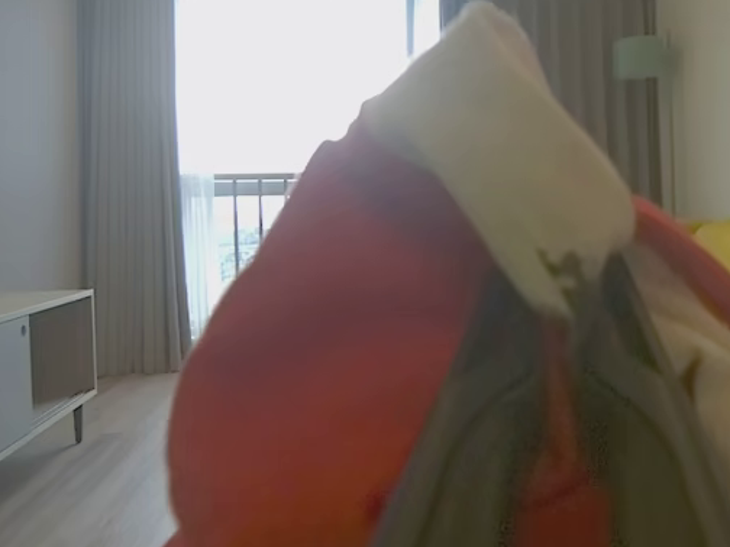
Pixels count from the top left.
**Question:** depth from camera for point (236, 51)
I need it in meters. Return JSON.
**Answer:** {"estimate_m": 3.52}

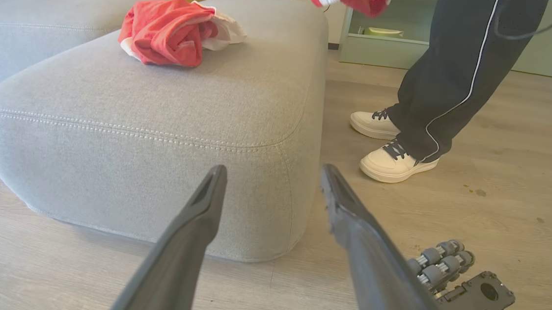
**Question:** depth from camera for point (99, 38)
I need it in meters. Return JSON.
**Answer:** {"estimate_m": 0.48}

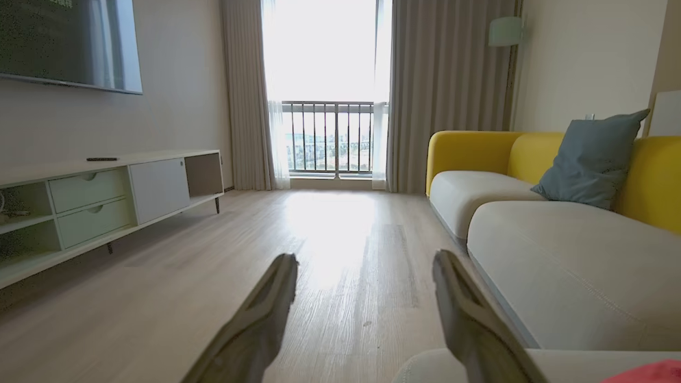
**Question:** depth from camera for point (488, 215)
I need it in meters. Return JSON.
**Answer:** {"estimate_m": 1.36}

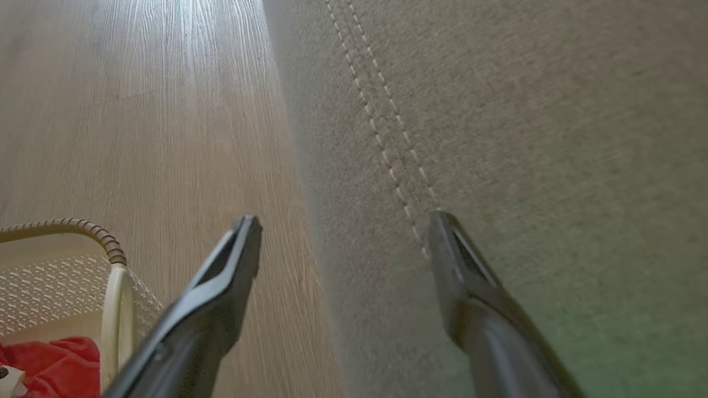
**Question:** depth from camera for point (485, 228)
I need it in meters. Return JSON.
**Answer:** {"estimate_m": 0.11}

